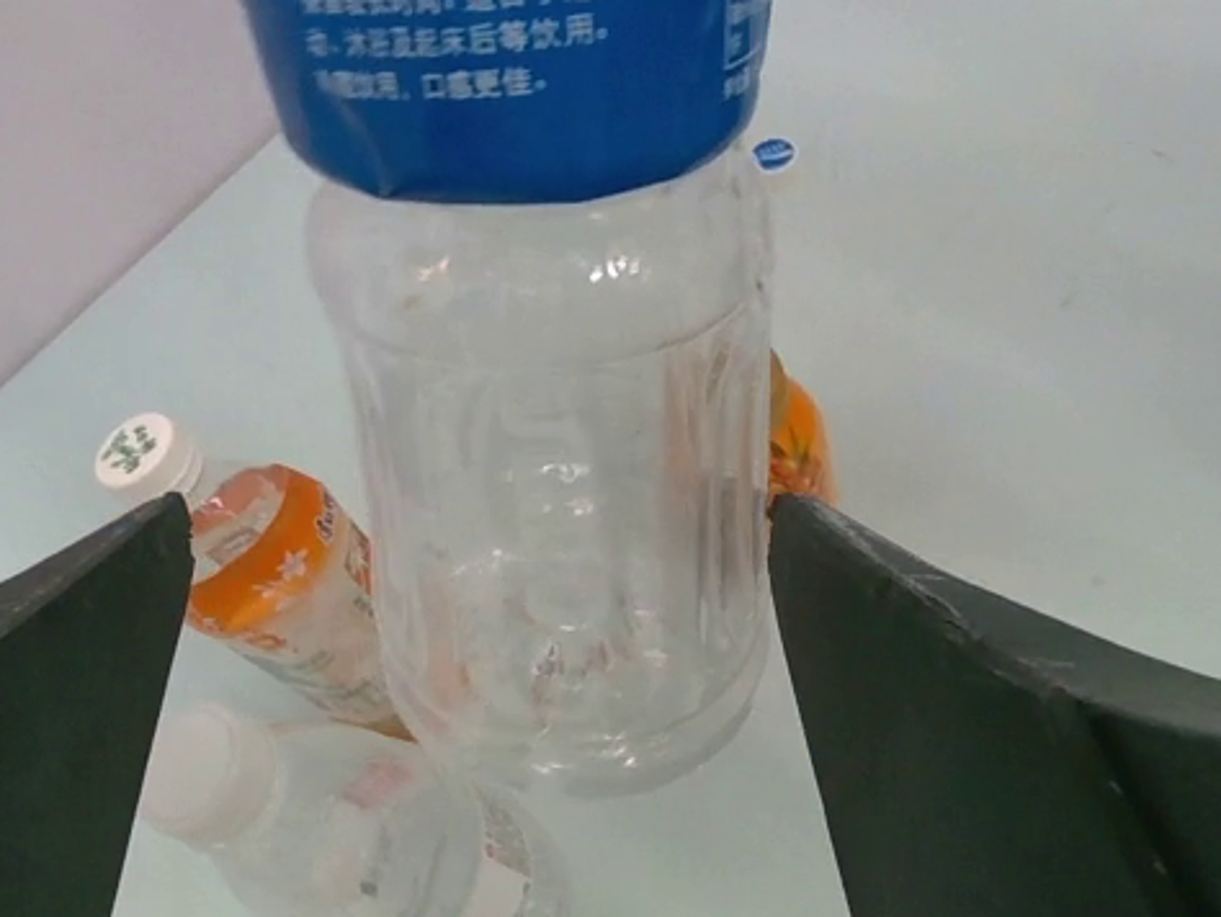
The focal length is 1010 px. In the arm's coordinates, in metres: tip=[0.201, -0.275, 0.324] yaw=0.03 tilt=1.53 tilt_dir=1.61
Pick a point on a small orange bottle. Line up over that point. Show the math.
Small orange bottle: pixel (799, 446)
Going straight down, the gripper lands at: (478, 515)
Offset right in the picture ≈ 0.054 m
Offset up in the picture ≈ 0.140 m
Picture right, in the arm's axes = (cos(yaw), sin(yaw)) = (cos(0.03), sin(0.03)) = (1.000, 0.030)
Picture up, in the arm's axes = (-sin(yaw), cos(yaw)) = (-0.030, 1.000)
Move = offset right × picture right + offset up × picture up = 0.054 × (1.000, 0.030) + 0.140 × (-0.030, 1.000) = (0.050, 0.142) m
New position = tip + move = (0.201, -0.275) + (0.050, 0.142) = (0.251, -0.133) m
Length of the move = √(0.050² + 0.142²) = 0.151 m
Lined up before the move (within 0.02 m)? 0.151 ≥ 0.02, so no
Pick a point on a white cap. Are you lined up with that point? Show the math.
White cap: pixel (209, 781)
Going straight down, the gripper lands at: (478, 515)
Offset right in the picture ≈ -0.097 m
Offset up in the picture ≈ -0.005 m
Picture right, in the arm's axes = (cos(yaw), sin(yaw)) = (cos(0.03), sin(0.03)) = (1.000, 0.030)
Picture up, in the arm's axes = (-sin(yaw), cos(yaw)) = (-0.030, 1.000)
Move = offset right × picture right + offset up × picture up = -0.097 × (1.000, 0.030) + (-0.005) × (-0.030, 1.000) = (-0.097, -0.008) m
New position = tip + move = (0.201, -0.275) + (-0.097, -0.008) = (0.104, -0.283) m
Length of the move = √((-0.097)² + (-0.008)²) = 0.097 m
Lined up (within 0.02 m)? 0.097 ≥ 0.02, so no
